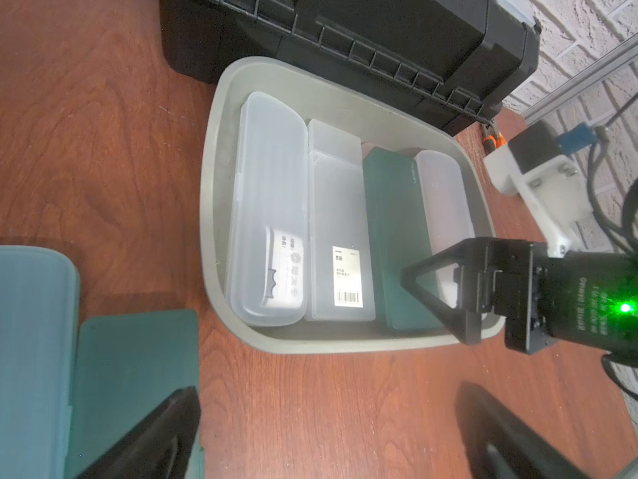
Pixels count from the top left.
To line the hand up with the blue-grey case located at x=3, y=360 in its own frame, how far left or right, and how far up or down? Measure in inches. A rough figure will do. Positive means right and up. -8, -2
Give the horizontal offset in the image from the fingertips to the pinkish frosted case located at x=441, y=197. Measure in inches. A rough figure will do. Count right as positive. 6
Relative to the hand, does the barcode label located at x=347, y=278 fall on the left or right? right
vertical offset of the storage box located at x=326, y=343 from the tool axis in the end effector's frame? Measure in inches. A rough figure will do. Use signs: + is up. -3
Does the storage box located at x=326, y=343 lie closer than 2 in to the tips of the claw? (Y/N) N
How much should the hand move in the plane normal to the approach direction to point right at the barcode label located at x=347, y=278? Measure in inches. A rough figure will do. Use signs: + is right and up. 1, -3
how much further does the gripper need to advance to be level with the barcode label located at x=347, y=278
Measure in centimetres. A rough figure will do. 17
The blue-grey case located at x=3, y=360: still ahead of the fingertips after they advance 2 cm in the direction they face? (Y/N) Y
